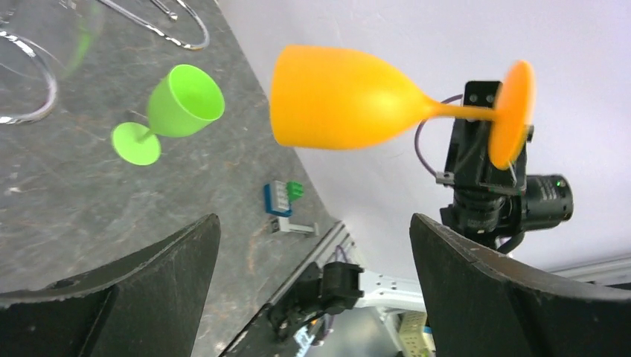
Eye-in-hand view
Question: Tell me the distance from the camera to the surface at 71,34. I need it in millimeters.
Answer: About 488mm

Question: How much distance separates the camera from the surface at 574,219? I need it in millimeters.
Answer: About 690mm

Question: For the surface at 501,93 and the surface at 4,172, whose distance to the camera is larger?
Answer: The surface at 4,172

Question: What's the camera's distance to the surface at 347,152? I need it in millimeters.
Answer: About 859mm

